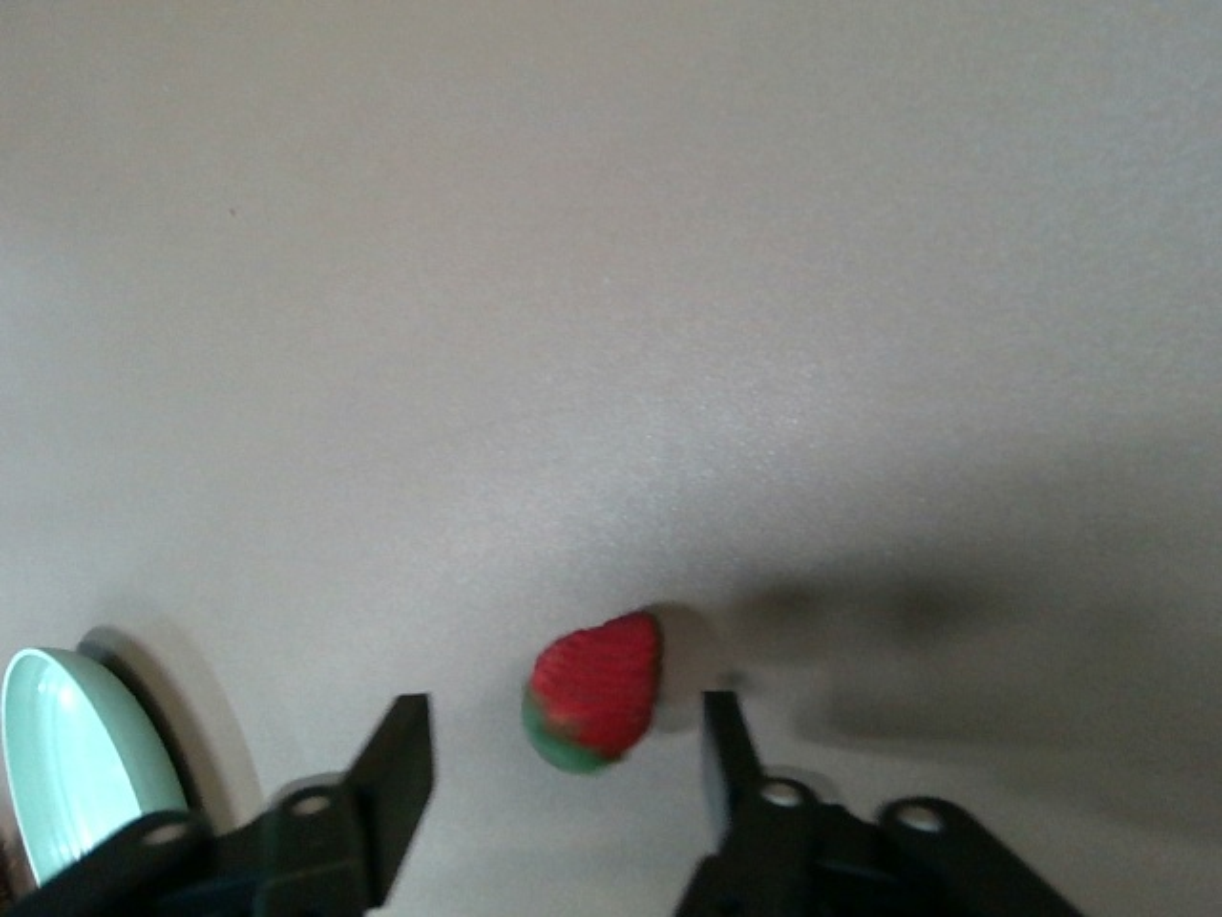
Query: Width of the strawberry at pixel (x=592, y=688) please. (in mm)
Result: roughly 29 mm
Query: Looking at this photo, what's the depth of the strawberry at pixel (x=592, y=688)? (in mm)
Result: It's about 154 mm away.
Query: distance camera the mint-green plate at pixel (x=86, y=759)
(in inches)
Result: 15.3 in.
